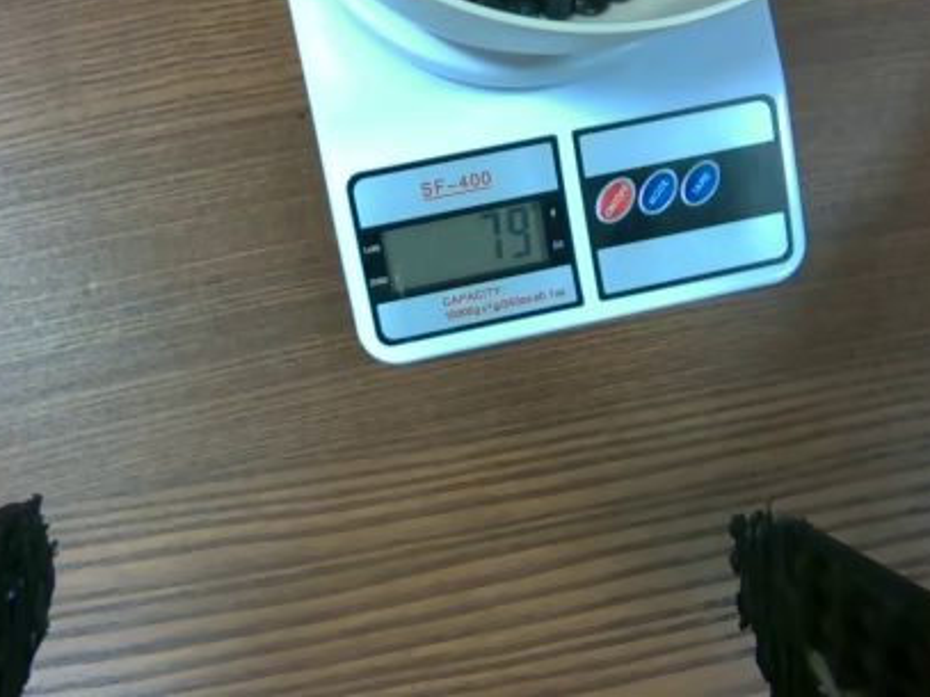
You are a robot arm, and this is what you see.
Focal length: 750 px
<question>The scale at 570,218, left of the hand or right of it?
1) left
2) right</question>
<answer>2</answer>
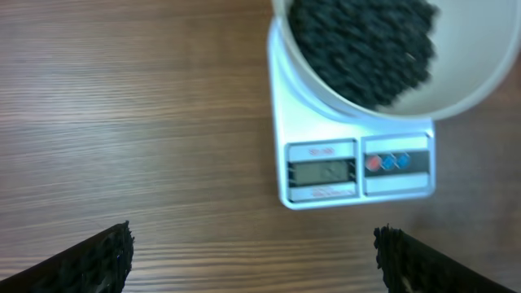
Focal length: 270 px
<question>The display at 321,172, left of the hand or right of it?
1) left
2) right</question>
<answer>2</answer>
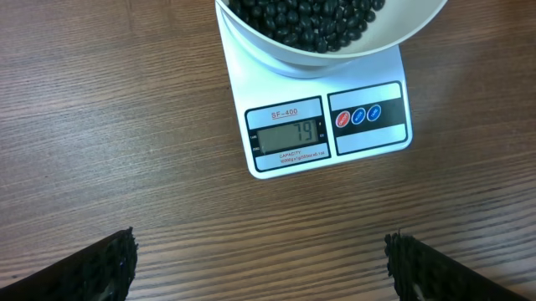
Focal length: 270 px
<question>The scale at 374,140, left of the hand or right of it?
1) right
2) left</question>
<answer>1</answer>
